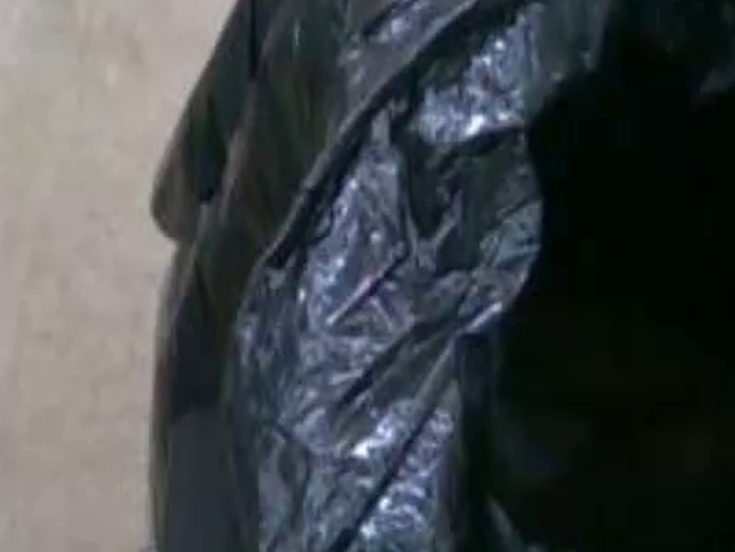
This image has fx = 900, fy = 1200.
<question>How far is the point at (17, 335) away from the point at (56, 115)?
(A) 0.25 m (B) 0.51 m (C) 0.06 m (D) 0.12 m</question>
<answer>D</answer>
<question>How far is the point at (107, 157) away from the point at (168, 24)?
(A) 0.09 m (B) 0.04 m</question>
<answer>A</answer>
<question>How far is the point at (135, 479) away from the point at (54, 175)?
(A) 0.16 m (B) 0.03 m (C) 0.02 m (D) 0.07 m</question>
<answer>A</answer>
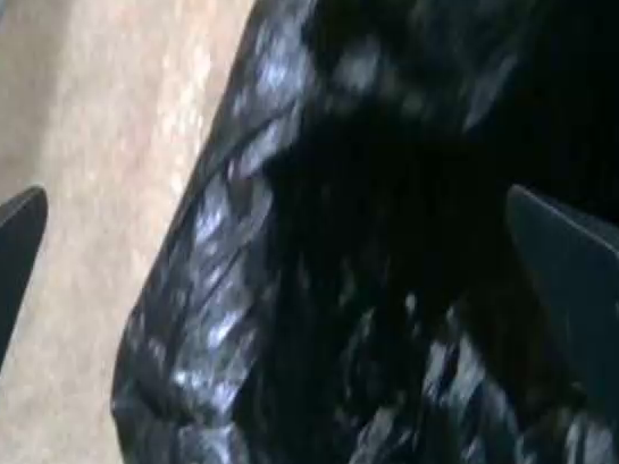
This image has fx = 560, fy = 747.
<question>How far is the point at (126, 103) away from the point at (143, 135)?
(A) 0.15 m (B) 0.09 m (C) 0.05 m (D) 0.03 m</question>
<answer>D</answer>
<question>How far is the point at (128, 123) away from the point at (106, 99)?
(A) 0.02 m (B) 0.03 m (C) 0.05 m</question>
<answer>B</answer>
<question>How far is the point at (44, 389) away from the point at (13, 90)?
(A) 0.13 m (B) 0.23 m</question>
<answer>B</answer>
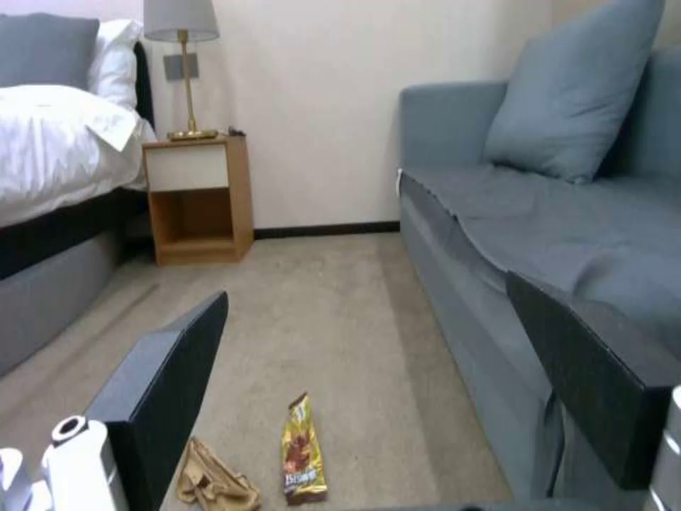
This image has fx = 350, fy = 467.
<question>How far is the point at (611, 140) away from the point at (521, 94)?
(A) 0.87 m (B) 0.42 m</question>
<answer>B</answer>
<question>How far is the point at (150, 47) away from the point at (344, 408)?
(A) 0.87 m (B) 1.75 m (C) 1.24 m (D) 0.62 m</question>
<answer>B</answer>
<question>How far is the point at (360, 360) away from the point at (274, 295)?
(A) 0.29 m (B) 0.86 m (C) 0.50 m</question>
<answer>C</answer>
